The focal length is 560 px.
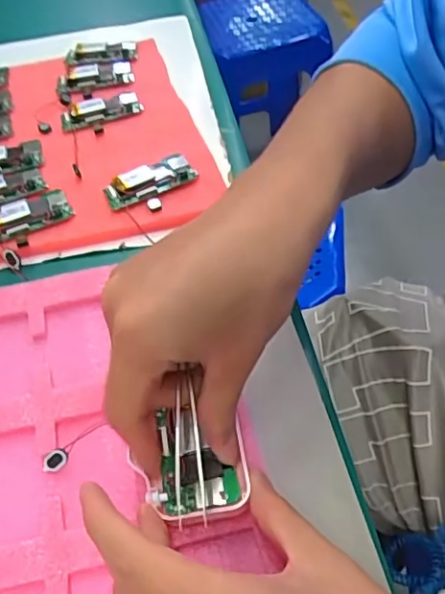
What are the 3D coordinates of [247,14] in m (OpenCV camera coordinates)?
(0.051, -0.593, 1.256)

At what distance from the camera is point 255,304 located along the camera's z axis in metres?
0.254

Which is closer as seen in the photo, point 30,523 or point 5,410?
point 30,523

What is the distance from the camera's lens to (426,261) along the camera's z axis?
6.062 feet

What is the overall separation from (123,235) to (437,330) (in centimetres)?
26.2

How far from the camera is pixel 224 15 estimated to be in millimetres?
1266

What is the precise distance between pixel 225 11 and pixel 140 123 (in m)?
0.890

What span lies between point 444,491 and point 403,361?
0.108 metres

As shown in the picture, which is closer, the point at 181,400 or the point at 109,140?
the point at 181,400

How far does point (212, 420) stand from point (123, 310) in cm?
7.8

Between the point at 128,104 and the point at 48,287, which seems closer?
the point at 48,287

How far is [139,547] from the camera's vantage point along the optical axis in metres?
0.210

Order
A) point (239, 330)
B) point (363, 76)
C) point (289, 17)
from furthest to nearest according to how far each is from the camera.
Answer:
point (289, 17) > point (363, 76) > point (239, 330)

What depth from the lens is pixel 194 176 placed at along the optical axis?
0.453 meters

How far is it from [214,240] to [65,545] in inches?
6.63

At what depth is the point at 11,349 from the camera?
14.03 inches

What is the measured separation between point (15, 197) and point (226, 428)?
10.79 inches

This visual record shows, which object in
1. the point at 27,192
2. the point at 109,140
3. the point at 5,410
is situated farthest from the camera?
the point at 109,140

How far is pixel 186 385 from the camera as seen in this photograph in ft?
0.921

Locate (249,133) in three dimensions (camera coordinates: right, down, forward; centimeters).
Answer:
(7.5, -45.8, 165.4)

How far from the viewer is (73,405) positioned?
322 millimetres

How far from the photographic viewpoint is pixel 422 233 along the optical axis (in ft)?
5.824

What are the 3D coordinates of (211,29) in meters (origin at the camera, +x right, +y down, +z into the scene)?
(-0.025, -0.550, 1.220)
